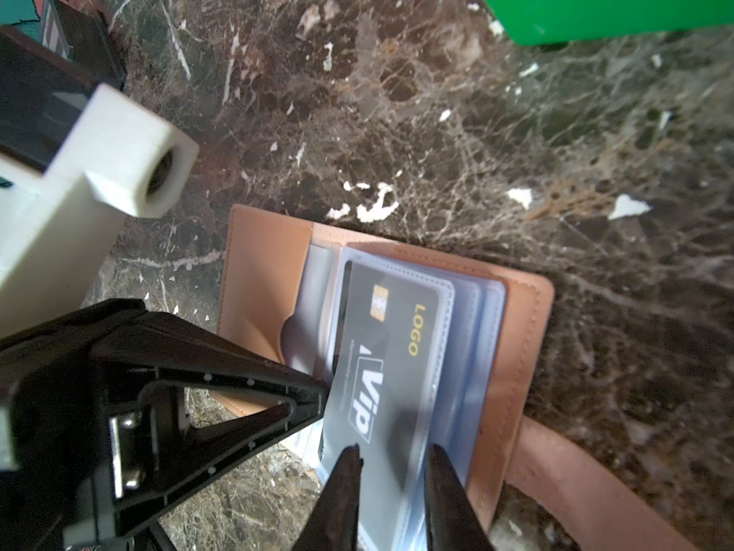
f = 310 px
Operator: Which one is closer up, the spot at (455, 155) or the spot at (606, 69)?
Robot: The spot at (606, 69).
Operator: Which one is closer up, the spot at (264, 159) or the spot at (665, 489)?
Robot: The spot at (665, 489).
Operator: Which one is closer up, the spot at (241, 330) or the VIP card @ (395, 334)?
Robot: The VIP card @ (395, 334).
Operator: distance from camera to the spot at (433, 381)?
Robot: About 91 mm.
Operator: In the actual world, the VIP card @ (395, 334) is how far from the spot at (264, 159)?
Robot: About 129 mm.
Operator: Determine whether the spot at (622, 523) is located at a distance greater than 40 mm from the camera.
Robot: Yes.
